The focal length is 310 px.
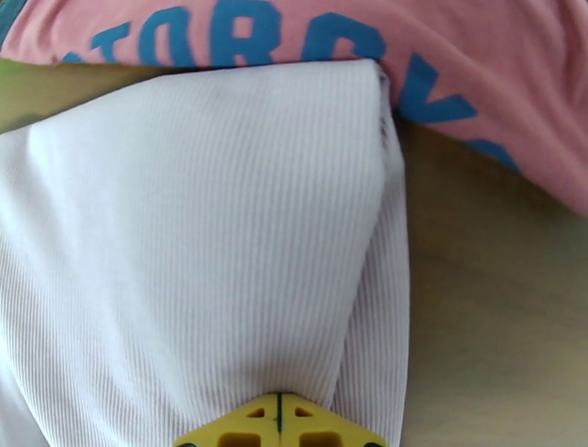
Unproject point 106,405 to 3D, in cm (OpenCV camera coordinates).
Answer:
(-7.4, 6.6, 9.7)

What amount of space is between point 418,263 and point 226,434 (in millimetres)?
70

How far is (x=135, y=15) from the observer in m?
0.065

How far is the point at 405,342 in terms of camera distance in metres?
0.086

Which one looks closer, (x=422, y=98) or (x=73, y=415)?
(x=422, y=98)

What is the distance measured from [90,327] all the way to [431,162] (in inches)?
5.14

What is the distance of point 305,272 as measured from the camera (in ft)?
0.258

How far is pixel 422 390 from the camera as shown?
9.0cm

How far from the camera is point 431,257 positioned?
0.084 m

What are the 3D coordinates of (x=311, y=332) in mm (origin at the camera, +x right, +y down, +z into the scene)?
(7, 24, 82)

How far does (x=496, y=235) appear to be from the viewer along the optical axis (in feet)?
0.264

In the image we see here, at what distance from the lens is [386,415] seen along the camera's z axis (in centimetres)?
8.8

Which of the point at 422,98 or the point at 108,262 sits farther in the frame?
the point at 108,262

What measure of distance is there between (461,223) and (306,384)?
0.067 metres

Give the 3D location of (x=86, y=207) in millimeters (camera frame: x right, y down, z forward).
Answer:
(-70, -13, 91)

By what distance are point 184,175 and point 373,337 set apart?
0.071 meters

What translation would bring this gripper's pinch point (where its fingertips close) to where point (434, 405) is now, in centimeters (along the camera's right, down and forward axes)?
(5.1, 0.9, 0.0)

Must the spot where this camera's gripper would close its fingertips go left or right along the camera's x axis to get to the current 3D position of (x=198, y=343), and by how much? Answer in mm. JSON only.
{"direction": "left", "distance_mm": 28}

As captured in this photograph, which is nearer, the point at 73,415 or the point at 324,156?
the point at 324,156

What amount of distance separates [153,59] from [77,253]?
7.3cm

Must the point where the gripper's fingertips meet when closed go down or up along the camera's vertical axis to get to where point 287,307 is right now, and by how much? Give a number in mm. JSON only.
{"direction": "up", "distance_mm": 33}

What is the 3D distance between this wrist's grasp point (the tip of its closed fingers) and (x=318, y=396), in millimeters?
9

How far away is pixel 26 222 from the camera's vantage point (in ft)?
0.308

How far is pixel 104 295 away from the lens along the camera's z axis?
94 millimetres

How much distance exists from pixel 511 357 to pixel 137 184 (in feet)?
0.469
